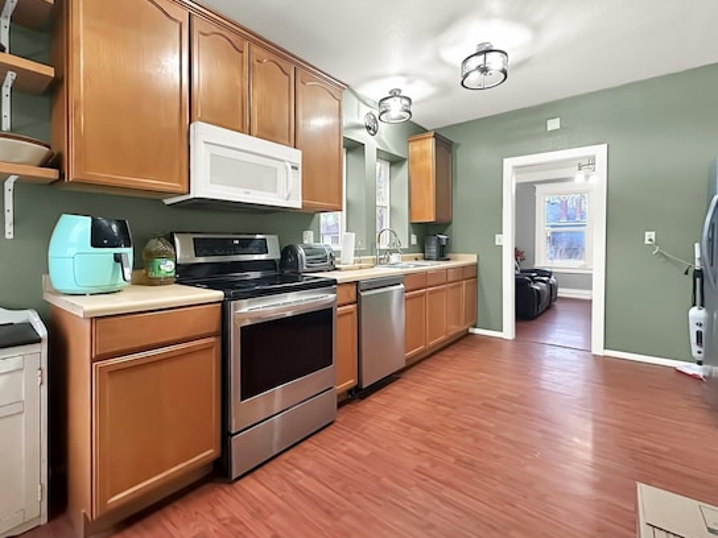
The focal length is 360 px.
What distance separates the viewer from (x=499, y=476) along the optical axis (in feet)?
5.88

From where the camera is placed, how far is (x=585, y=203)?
7.64m

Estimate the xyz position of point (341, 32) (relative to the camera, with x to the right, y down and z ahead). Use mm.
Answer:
(-136, -1657, 2501)

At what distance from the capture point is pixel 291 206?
2.32 m

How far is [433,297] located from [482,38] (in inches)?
85.8

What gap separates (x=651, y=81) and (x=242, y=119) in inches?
149

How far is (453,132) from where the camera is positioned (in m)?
4.70

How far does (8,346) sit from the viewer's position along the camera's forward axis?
4.08 feet

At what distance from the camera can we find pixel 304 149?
8.30 ft

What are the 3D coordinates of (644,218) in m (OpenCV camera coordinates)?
(2.69, -0.49, 3.59)

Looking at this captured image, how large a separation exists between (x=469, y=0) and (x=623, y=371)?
3239 millimetres

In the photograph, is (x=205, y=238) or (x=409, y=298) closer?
(x=205, y=238)

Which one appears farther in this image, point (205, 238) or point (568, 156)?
point (568, 156)

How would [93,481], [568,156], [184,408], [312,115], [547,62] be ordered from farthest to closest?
[568,156]
[547,62]
[312,115]
[184,408]
[93,481]

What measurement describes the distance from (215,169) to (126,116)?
46 centimetres

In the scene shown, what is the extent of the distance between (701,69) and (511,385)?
10.5 ft

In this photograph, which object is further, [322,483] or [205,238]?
[205,238]

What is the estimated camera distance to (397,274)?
300 centimetres

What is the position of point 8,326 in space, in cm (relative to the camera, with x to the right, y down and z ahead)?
(-153, 25, 148)

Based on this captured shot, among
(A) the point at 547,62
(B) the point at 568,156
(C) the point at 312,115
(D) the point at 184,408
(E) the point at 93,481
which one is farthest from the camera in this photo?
(B) the point at 568,156

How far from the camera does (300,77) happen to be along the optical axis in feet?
8.08

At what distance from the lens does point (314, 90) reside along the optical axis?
260 centimetres

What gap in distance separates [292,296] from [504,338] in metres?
3.29
